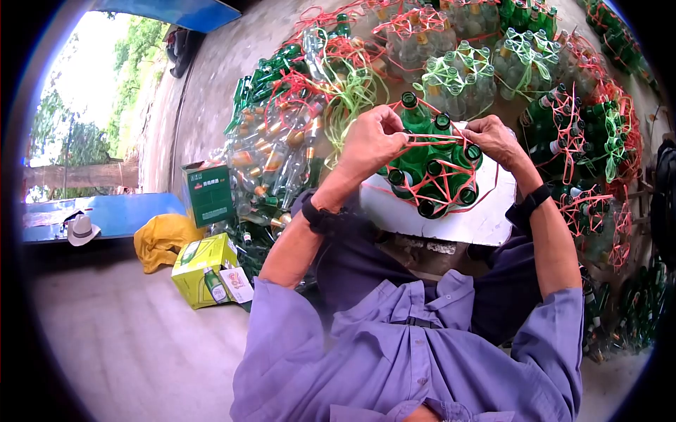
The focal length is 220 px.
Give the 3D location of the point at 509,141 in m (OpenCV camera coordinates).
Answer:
(0.245, -0.110, 0.261)

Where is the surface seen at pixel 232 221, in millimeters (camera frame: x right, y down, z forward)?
(-709, 60, 1148)

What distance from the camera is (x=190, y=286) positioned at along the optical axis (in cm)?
70.7

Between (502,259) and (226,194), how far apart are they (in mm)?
1083

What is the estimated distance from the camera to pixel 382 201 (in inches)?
24.71

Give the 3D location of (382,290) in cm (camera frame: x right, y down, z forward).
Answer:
(6.6, 17.5, 45.3)

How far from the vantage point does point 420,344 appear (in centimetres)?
28.7

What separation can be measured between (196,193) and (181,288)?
426 mm

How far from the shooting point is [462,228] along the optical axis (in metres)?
0.540

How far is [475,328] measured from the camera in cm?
34.8

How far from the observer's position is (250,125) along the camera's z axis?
95.7cm

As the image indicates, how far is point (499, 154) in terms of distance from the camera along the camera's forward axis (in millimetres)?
274

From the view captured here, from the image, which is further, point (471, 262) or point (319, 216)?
point (471, 262)

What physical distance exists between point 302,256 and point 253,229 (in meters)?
0.779

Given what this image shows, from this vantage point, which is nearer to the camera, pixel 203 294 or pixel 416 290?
pixel 416 290

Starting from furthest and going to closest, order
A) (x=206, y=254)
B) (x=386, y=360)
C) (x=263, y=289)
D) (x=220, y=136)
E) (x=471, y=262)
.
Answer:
(x=220, y=136), (x=206, y=254), (x=471, y=262), (x=263, y=289), (x=386, y=360)

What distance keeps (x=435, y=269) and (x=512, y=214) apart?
52.2 centimetres

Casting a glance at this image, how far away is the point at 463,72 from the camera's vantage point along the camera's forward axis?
0.498 meters

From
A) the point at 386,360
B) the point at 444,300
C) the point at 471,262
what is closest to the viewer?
the point at 386,360

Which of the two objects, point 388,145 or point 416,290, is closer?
point 388,145

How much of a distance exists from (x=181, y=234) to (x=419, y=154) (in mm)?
1399

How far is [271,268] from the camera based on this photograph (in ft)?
1.014

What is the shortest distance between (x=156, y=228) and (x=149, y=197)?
1734mm
